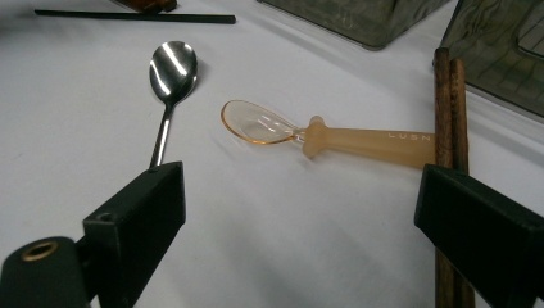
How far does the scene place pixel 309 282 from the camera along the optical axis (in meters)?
0.118

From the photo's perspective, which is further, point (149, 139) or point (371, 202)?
point (149, 139)

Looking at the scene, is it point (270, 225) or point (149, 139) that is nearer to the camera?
point (270, 225)

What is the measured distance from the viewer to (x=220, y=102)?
0.193m

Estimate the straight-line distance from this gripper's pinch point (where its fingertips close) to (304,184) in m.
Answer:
0.037

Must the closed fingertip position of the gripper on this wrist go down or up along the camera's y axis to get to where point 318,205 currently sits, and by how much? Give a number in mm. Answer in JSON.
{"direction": "down", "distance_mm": 19}

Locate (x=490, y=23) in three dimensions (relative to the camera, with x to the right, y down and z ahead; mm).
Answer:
(117, -69, 148)

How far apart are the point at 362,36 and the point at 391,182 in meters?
0.122

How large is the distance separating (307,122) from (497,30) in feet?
0.364

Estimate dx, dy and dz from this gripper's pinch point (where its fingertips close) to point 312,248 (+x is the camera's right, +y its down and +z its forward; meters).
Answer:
(0.010, 0.036, 0.014)

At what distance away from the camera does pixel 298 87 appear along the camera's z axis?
19.2 cm

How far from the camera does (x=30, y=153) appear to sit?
0.601 feet

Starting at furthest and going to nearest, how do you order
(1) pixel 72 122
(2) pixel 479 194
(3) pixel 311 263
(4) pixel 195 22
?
(4) pixel 195 22, (1) pixel 72 122, (3) pixel 311 263, (2) pixel 479 194

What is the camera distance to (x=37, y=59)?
0.839ft

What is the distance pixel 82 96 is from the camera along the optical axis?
214 mm

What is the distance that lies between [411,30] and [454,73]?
9.2 cm

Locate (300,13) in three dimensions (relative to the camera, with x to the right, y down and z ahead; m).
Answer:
(0.025, -0.122, 0.242)

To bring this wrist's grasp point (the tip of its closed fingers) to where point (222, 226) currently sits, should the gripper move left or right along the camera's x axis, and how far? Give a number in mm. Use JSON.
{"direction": "left", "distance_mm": 33}

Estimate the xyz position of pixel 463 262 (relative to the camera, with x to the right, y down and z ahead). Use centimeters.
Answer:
(5.1, 2.9, 7.3)

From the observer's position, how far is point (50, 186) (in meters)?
0.164

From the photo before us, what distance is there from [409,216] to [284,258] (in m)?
0.062

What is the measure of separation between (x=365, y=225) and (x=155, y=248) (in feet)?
0.311

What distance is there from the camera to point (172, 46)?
20.5 centimetres

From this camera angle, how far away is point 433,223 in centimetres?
8.4

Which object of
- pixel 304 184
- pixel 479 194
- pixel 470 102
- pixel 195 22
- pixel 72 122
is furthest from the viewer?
pixel 195 22

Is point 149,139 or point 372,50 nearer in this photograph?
point 149,139

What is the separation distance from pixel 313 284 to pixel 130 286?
0.260 feet
